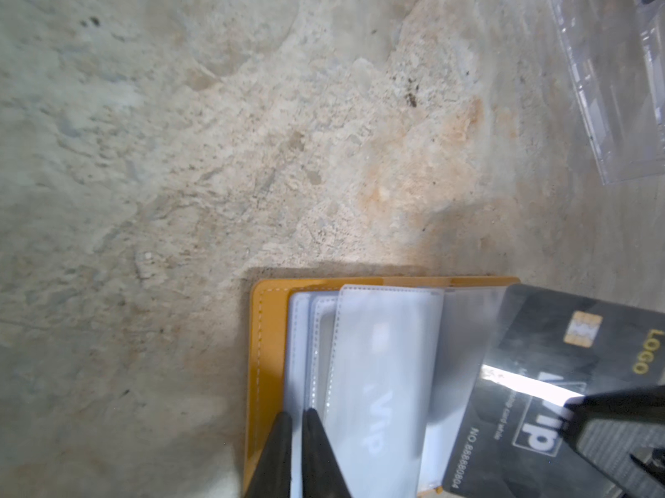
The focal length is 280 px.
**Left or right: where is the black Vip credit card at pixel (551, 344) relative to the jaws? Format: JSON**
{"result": "right"}

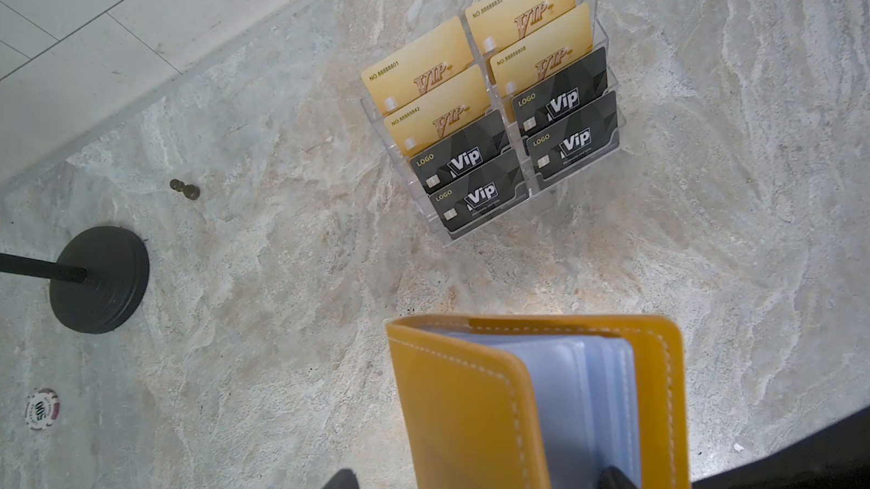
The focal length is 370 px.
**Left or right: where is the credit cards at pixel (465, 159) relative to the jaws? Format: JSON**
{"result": "left"}

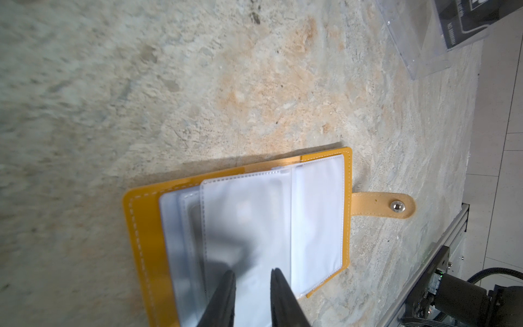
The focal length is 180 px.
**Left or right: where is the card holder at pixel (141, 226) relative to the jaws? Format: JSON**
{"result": "left"}

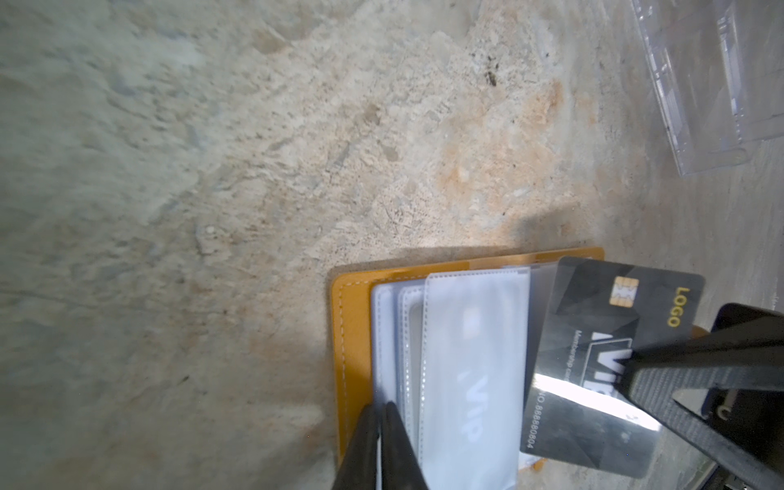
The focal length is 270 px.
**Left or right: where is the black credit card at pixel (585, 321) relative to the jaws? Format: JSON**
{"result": "right"}

